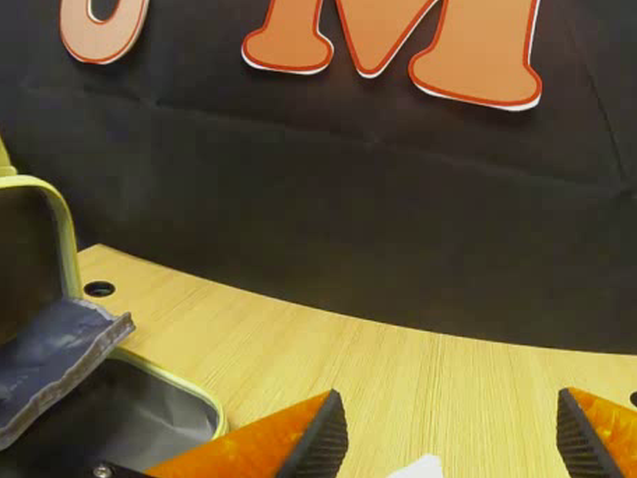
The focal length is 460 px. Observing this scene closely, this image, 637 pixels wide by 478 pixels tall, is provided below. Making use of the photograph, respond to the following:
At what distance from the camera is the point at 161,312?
625 millimetres

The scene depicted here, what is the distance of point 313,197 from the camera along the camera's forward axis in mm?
560

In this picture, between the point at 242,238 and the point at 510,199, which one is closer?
the point at 510,199

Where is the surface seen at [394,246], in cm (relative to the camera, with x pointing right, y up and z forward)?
(9.5, -1.1, 55.9)

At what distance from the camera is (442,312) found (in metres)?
0.592

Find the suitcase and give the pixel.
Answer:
(9,355)

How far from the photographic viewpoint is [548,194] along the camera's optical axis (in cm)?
45.6

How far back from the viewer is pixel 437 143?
0.470 m

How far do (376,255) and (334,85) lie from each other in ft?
0.805

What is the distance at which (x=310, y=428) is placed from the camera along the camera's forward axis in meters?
0.127

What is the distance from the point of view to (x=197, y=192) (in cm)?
62.0

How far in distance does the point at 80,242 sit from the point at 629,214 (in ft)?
2.954

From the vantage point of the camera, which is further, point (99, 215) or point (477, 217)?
point (99, 215)

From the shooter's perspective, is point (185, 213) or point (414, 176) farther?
point (185, 213)

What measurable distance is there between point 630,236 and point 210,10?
2.017 feet

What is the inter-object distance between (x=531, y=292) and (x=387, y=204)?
230 millimetres

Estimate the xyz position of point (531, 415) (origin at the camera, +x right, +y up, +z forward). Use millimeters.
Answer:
(233, -245, 448)

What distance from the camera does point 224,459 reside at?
108 millimetres
